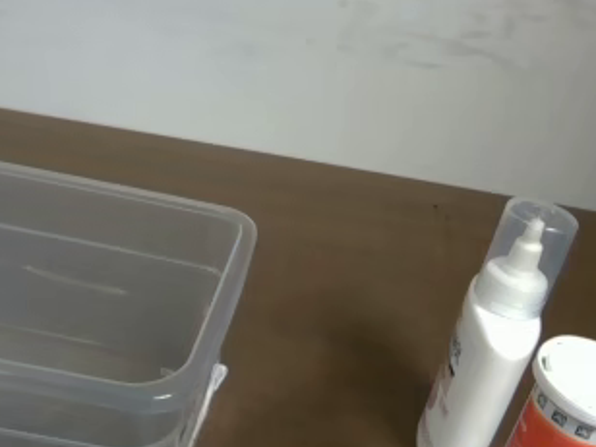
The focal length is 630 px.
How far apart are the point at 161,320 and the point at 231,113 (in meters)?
0.31

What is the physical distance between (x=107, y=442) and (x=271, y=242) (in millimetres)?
270

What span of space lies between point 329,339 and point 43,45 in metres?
0.41

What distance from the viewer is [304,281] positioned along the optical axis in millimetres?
443

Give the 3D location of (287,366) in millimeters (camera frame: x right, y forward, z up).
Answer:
(-6, 363, -83)

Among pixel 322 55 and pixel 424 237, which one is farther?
pixel 322 55

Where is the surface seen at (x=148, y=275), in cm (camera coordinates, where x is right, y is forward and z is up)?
(-7.8, 32.8, -2.7)

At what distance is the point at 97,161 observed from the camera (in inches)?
21.75

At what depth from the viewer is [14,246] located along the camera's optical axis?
330mm

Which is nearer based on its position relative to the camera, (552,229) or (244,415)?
(552,229)

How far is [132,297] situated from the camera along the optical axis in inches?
13.17

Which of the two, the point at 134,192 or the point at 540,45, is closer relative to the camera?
the point at 134,192

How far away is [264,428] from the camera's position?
31.9cm

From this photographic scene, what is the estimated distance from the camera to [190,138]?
62.5 cm

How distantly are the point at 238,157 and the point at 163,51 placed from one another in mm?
120

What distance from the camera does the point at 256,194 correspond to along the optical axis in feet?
1.79

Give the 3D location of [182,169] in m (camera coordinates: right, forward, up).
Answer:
(-0.103, 0.564, 0.048)

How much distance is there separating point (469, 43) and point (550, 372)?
44.0 centimetres

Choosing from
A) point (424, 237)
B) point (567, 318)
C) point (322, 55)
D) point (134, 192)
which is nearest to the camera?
point (134, 192)

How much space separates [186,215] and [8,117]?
1.262 feet

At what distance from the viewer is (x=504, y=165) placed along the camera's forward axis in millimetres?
615

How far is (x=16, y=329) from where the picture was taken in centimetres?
35.4

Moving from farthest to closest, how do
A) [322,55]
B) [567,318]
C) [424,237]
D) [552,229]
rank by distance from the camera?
[322,55]
[424,237]
[567,318]
[552,229]
